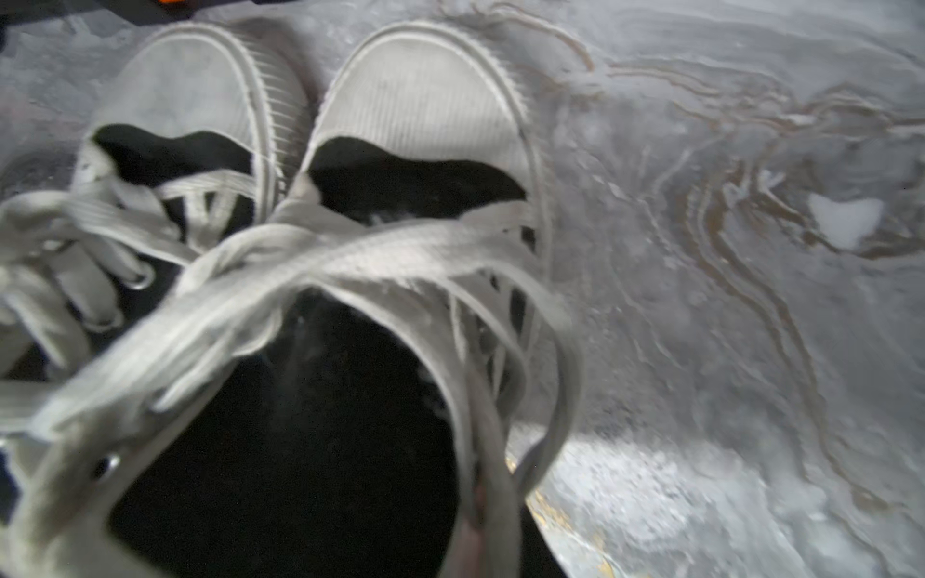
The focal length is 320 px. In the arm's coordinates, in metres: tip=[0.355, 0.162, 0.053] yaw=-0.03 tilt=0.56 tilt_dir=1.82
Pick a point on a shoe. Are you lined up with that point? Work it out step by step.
Shoe: at (191, 151)
Spot straight below the gripper: (466, 418)
Gap right in the image ≈ -0.124 m
Gap up in the image ≈ 0.108 m
Image right, in the arm's axes = (cos(yaw), sin(yaw)) = (cos(-0.03), sin(-0.03)) = (1.000, -0.030)
Image up, in the arm's axes = (-sin(yaw), cos(yaw)) = (0.030, 1.000)
Move = gap right · image right + gap up · image up = -0.124 · (1.000, -0.030) + 0.108 · (0.030, 1.000) = (-0.121, 0.112) m
New position = tip + move = (0.355, 0.162) + (-0.121, 0.112) = (0.234, 0.274) m
Distance to move = √((-0.121)² + 0.112²) = 0.165 m
Lined up (within 0.02 m)? 0.165 ≥ 0.02, so no
